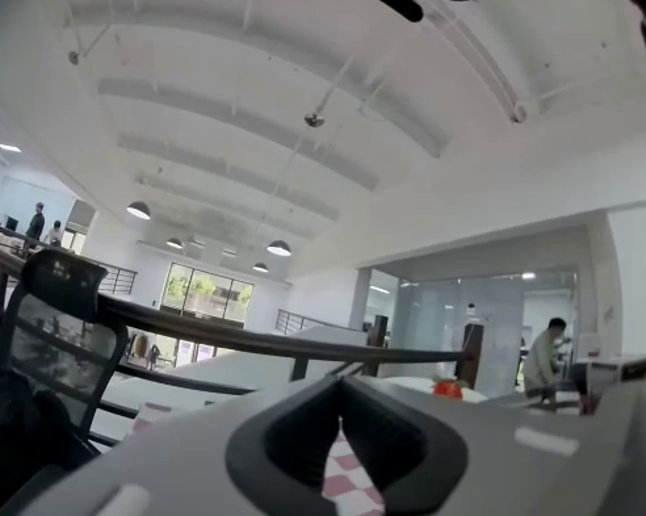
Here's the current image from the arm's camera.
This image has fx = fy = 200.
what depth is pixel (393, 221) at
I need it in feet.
9.9 ft.

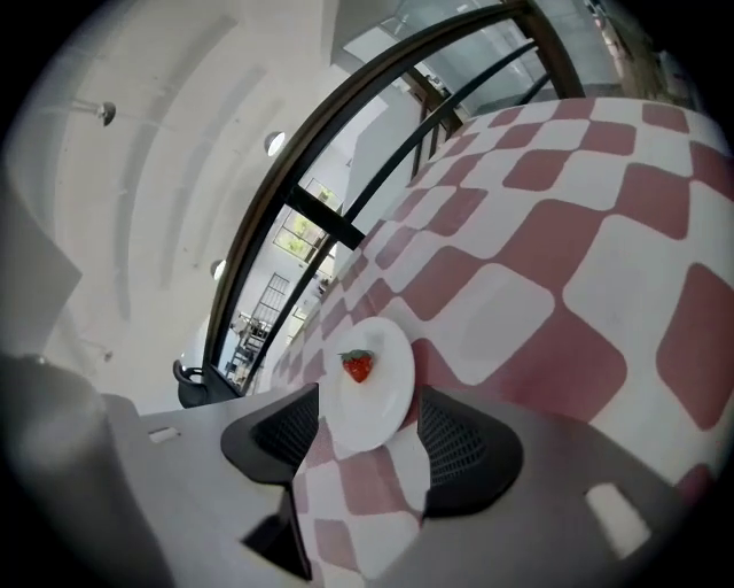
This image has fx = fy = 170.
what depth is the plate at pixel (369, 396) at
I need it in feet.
0.6 ft.

